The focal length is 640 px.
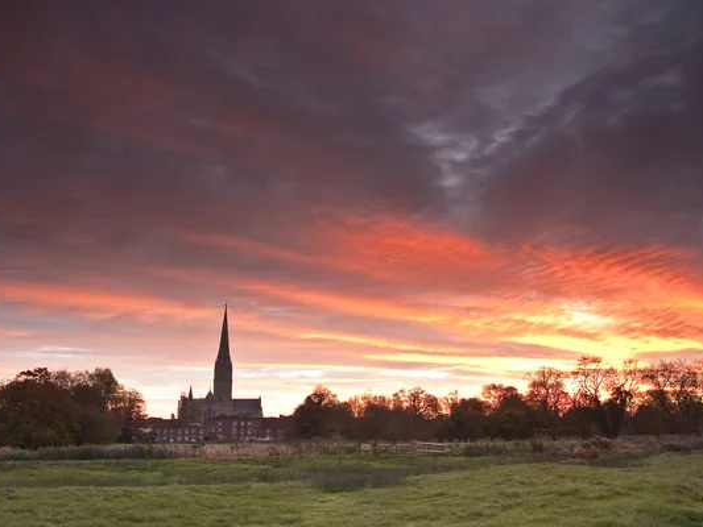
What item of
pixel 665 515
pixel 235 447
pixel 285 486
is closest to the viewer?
pixel 665 515

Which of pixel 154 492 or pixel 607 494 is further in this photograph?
pixel 154 492

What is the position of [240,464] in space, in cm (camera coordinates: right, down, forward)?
(-754, 1369, 4337)

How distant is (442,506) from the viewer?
2278 centimetres

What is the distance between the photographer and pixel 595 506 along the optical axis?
19.4 m

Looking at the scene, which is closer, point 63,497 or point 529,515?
point 529,515

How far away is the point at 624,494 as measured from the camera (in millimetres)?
21639

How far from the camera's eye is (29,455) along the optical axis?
47.4 metres

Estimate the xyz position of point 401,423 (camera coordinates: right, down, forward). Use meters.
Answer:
(6.19, 19.89, 79.52)

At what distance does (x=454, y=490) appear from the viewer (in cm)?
2680

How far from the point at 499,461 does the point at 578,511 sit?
29361 millimetres

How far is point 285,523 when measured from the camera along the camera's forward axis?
20.5 m

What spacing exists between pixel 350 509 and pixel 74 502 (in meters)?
9.85

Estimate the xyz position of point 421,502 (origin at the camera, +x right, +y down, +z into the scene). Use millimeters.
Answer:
(2668, 9165, 24561)

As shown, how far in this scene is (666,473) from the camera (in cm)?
2993

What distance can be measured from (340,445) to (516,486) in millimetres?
37201

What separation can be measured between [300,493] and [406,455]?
30.4 meters

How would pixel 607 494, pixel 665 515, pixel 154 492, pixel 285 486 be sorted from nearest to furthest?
pixel 665 515 → pixel 607 494 → pixel 154 492 → pixel 285 486

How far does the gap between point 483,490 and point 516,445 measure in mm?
37498

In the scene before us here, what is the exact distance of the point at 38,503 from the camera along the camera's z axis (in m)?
22.2

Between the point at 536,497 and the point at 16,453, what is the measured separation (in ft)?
135

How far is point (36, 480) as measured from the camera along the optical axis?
32619 mm

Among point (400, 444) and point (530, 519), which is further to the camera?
point (400, 444)
